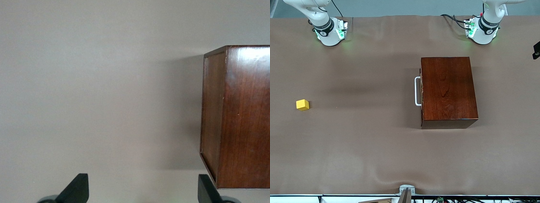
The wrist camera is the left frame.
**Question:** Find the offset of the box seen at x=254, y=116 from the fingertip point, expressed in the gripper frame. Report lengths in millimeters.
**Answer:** right by 238 millimetres / up by 32 millimetres / forward by 267 millimetres

